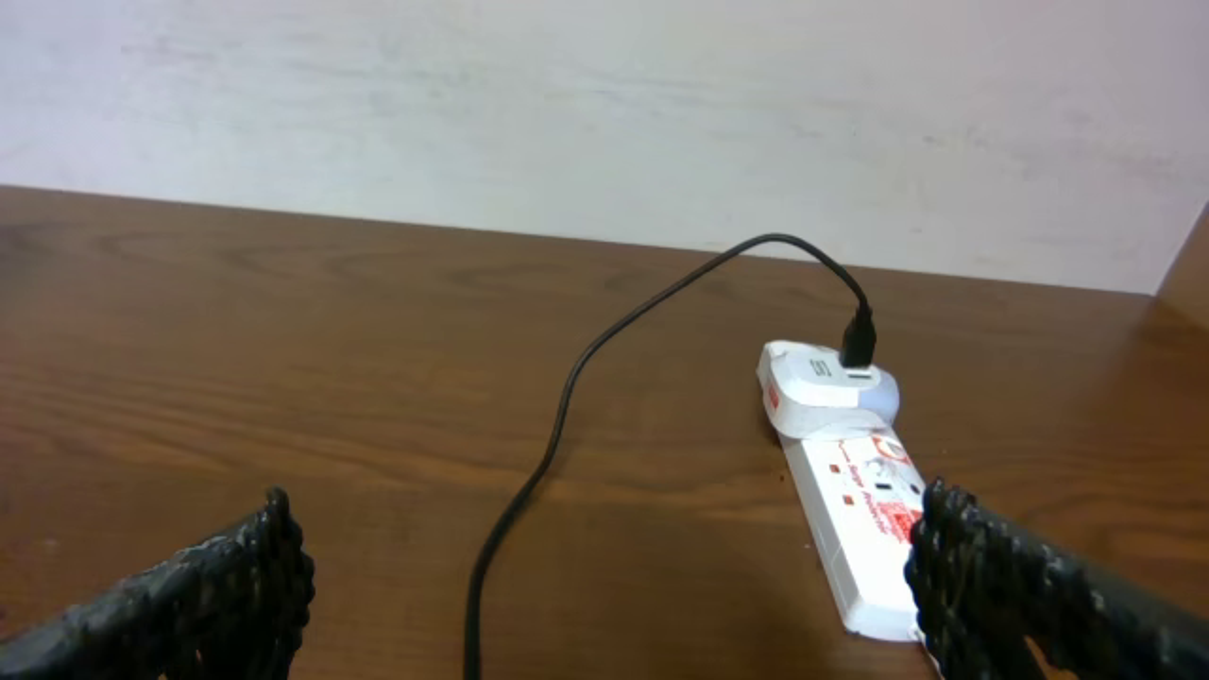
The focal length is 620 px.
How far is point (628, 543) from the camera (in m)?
0.301
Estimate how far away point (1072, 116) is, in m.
0.542
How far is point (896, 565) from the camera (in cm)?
27.2
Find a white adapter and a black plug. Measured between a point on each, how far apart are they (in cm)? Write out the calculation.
White adapter: pixel (828, 403), depth ≈ 33.1 cm
Black plug: pixel (858, 333), depth ≈ 33.9 cm
Offset across the image ≈ 4.3 cm
Depth offset = 33.9 - 33.1 = 0.8 cm
Total distance = √(offset across the image² + depth offset²) = √(4.3² + 0.8²) = 4.4 cm
